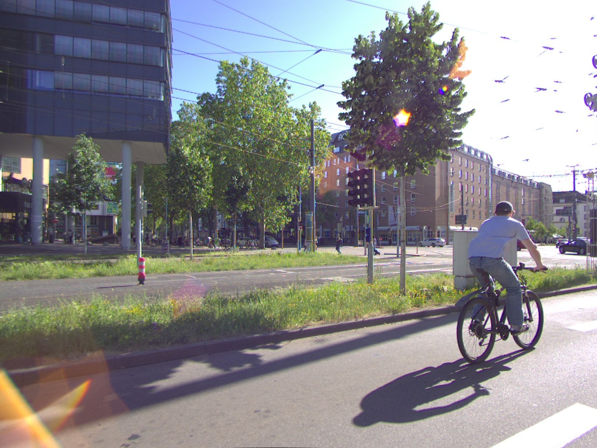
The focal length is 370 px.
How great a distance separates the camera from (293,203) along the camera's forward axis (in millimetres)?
45246

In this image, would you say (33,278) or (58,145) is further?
(58,145)

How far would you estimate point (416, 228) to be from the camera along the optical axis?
78616 mm

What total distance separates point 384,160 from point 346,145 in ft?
3.28

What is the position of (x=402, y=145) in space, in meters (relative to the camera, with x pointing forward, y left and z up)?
(7.94, -2.20, 1.61)

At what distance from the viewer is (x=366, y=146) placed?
8642 millimetres

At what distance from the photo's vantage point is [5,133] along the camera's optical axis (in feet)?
103

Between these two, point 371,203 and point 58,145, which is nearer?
point 371,203

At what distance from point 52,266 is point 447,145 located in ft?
47.4

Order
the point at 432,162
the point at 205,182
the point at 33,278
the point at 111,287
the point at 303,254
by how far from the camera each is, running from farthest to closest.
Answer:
the point at 303,254
the point at 205,182
the point at 33,278
the point at 111,287
the point at 432,162

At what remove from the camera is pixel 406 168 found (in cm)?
787

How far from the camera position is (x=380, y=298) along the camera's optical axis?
6692 millimetres

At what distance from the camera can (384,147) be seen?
811 centimetres

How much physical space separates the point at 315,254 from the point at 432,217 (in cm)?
5697

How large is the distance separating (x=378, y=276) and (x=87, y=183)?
22411 mm

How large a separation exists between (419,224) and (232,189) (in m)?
55.0

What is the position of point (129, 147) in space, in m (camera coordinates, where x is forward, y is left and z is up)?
(34.10, 16.09, 6.97)

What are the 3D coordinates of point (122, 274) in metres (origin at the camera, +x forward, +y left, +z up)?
(13.41, 6.59, -1.83)

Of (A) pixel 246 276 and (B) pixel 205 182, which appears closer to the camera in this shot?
(A) pixel 246 276

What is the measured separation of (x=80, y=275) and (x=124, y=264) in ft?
5.56

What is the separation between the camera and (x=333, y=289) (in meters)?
6.87

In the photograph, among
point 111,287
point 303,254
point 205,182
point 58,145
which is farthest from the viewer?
point 58,145

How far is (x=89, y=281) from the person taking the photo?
1154 cm
